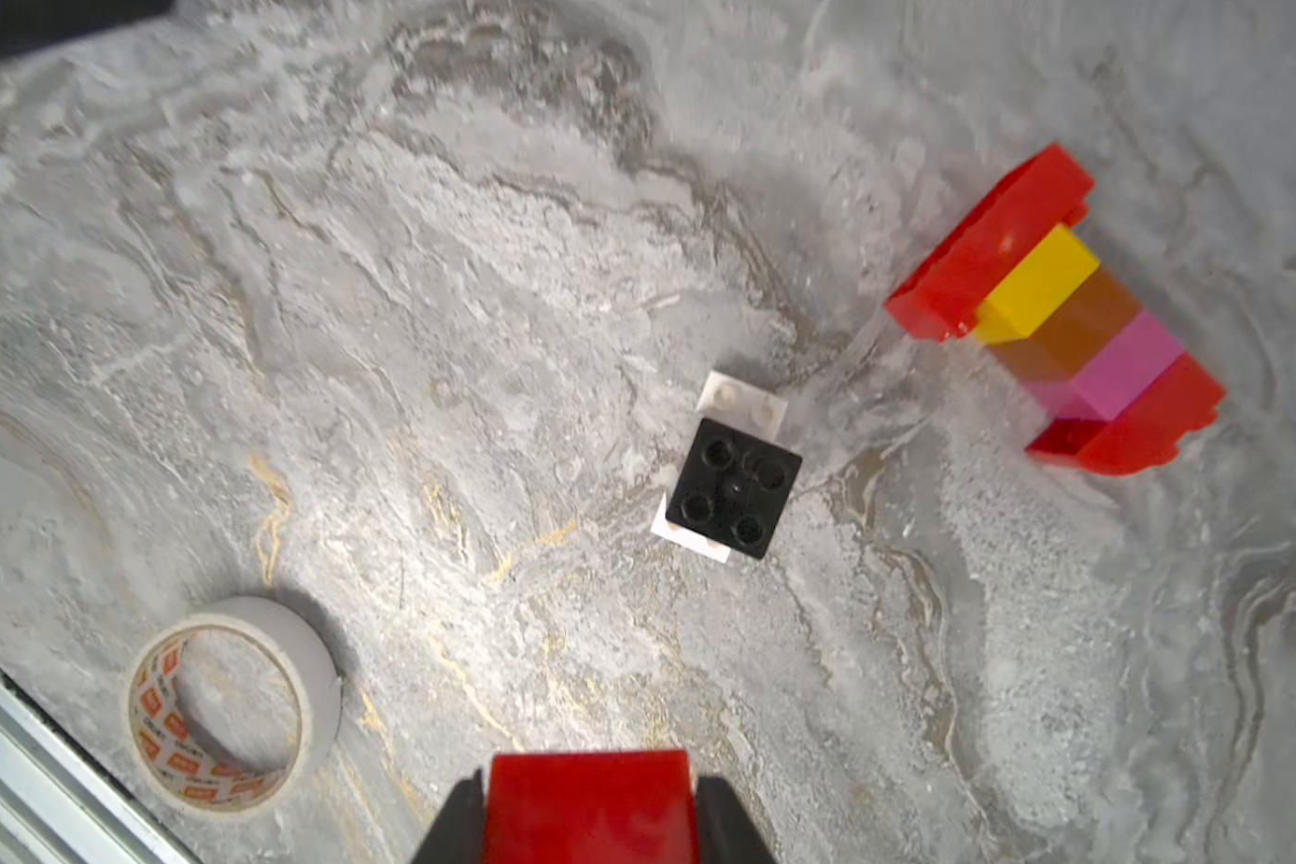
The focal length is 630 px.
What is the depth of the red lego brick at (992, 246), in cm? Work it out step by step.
Physical span ≈ 2.3 cm
Edge pixels: (964, 218), (1013, 268)
Apparent span = √((1013 − 964)² + (268 − 218)²) = 70 px
Distance = focal length × physical span / apparent span = 630 × 2.3 / 70 = 20.7 cm
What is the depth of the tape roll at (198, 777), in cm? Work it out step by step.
Physical span ≈ 9.5 cm
Edge pixels: (136, 759), (331, 656)
Apparent span = √((331 − 136)² + (759 − 656)²) = 221 px
Distance = focal length × physical span / apparent span = 630 × 9.5 / 221 = 27.1 cm
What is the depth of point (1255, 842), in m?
0.251
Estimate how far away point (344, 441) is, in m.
0.279
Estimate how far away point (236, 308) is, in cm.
27.9
